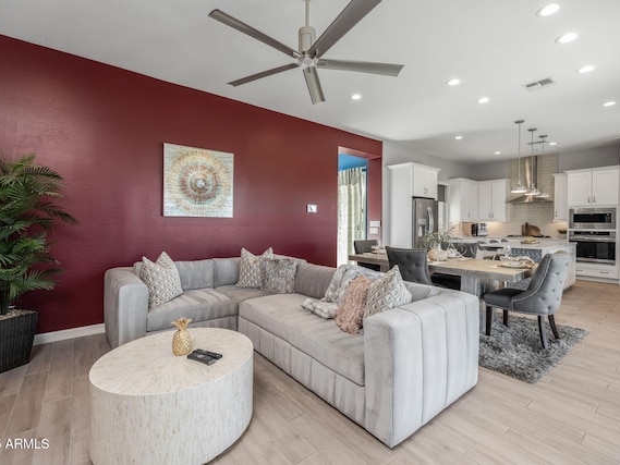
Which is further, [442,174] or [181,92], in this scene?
[442,174]

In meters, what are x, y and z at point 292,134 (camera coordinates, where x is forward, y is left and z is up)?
(4.91, 0.27, 1.55)

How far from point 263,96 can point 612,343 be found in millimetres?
4813

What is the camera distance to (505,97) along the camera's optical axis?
13.0 ft

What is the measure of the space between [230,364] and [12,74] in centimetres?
342

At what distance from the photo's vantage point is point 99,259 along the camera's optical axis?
3390mm

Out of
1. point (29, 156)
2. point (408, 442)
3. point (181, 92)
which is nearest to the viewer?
point (408, 442)

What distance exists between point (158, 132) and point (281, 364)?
3.01 meters

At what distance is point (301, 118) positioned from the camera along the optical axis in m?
4.98

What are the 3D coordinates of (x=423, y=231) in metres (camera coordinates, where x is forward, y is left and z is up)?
(6.29, -2.33, 0.02)

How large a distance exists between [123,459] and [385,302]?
157cm

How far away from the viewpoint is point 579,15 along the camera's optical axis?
238 cm

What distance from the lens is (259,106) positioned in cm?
450

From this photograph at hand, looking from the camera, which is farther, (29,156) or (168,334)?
(29,156)

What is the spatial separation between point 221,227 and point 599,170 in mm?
7322

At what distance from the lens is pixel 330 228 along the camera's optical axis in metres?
5.46

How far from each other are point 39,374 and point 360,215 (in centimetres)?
591

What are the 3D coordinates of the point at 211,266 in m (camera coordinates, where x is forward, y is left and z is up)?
(3.75, 1.17, -0.40)

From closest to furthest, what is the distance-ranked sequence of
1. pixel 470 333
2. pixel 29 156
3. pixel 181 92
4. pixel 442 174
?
pixel 470 333, pixel 29 156, pixel 181 92, pixel 442 174

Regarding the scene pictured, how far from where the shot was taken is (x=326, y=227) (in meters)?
5.39

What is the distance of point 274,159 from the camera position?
15.5 ft

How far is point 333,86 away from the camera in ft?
12.3

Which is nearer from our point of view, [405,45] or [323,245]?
[405,45]
